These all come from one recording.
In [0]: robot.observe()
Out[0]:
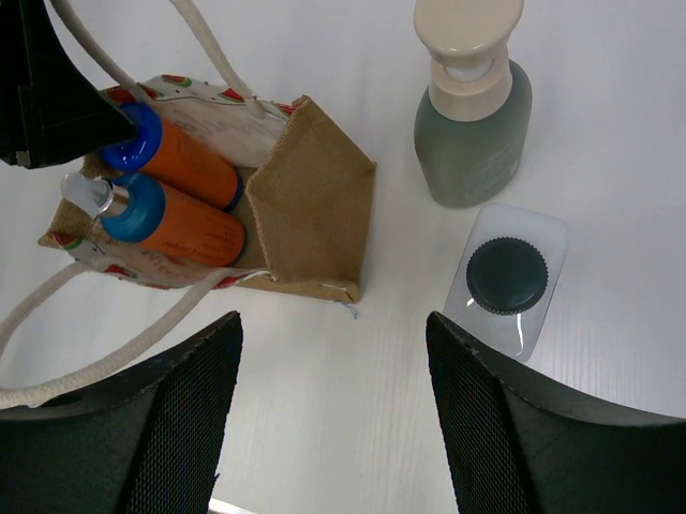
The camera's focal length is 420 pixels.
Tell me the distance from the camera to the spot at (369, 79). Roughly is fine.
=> 43 cm
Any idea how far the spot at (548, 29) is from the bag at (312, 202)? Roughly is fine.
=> 27 cm
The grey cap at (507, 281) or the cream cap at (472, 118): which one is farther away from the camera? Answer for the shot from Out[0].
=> The cream cap
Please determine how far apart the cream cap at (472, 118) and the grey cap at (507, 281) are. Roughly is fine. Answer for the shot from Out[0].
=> 11 cm
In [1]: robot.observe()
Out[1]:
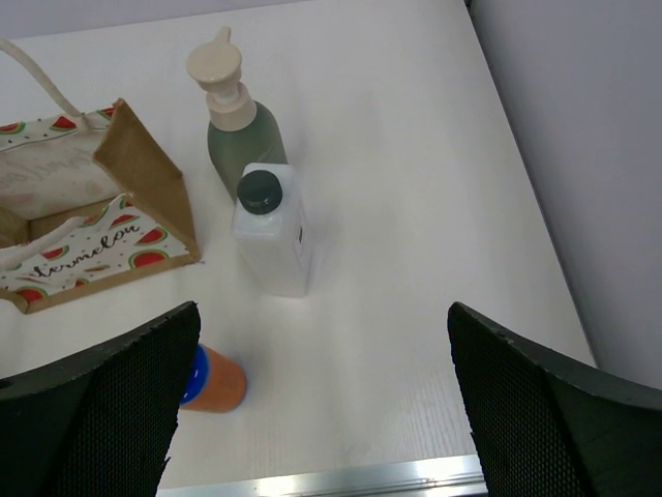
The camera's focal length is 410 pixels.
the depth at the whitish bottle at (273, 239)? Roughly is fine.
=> 33 cm
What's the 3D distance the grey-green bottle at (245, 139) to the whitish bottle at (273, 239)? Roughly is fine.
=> 13 cm
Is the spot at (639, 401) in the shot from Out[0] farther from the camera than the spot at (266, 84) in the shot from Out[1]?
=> No
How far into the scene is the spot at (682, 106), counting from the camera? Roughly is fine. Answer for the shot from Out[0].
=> 33 cm
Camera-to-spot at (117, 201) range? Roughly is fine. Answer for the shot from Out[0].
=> 30 cm
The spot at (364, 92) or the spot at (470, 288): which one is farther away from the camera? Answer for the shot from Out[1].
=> The spot at (364, 92)
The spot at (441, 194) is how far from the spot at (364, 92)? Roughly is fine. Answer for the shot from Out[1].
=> 20 cm
